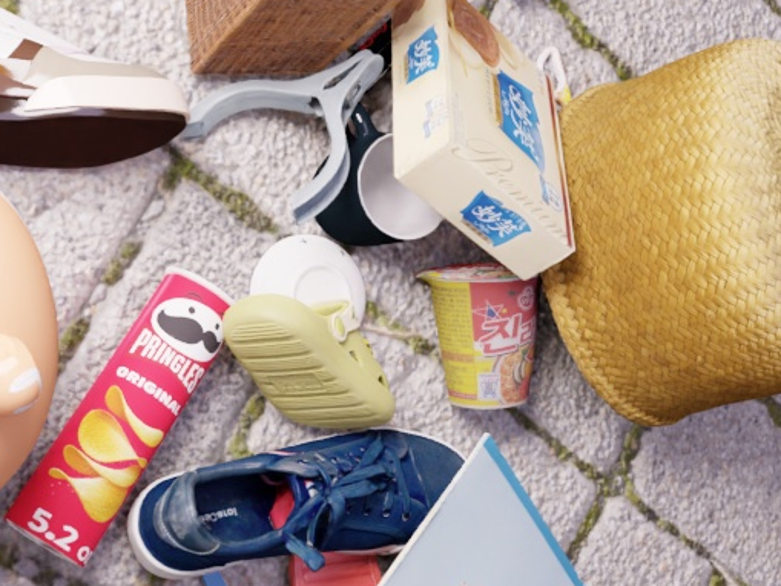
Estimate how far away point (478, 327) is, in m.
1.120
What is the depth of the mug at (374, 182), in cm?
112.0
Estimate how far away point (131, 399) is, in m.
0.998
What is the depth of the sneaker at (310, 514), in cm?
106.3
